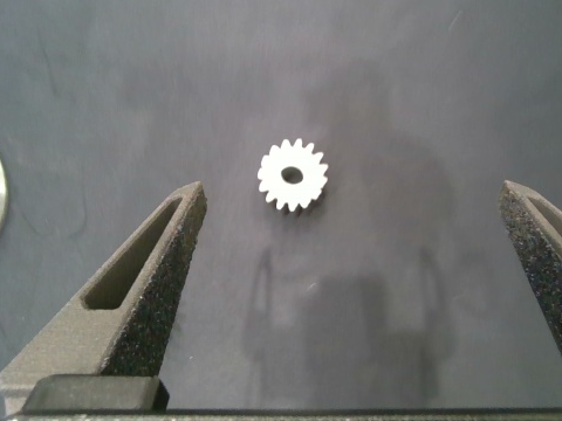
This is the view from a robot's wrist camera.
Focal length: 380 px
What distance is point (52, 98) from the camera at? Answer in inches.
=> 11.5 in
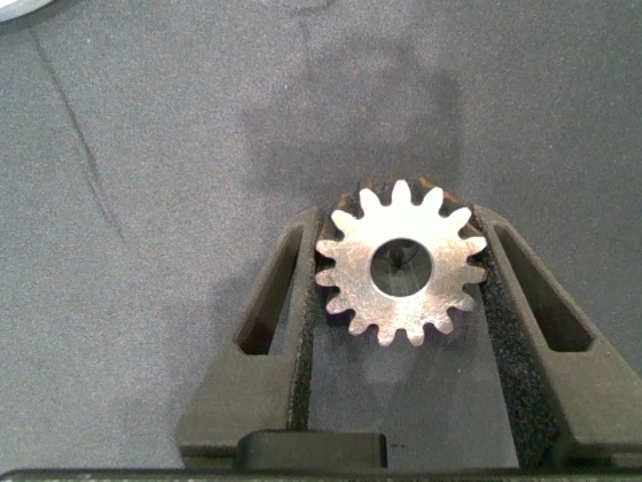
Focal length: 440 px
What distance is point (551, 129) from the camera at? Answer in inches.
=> 4.5 in
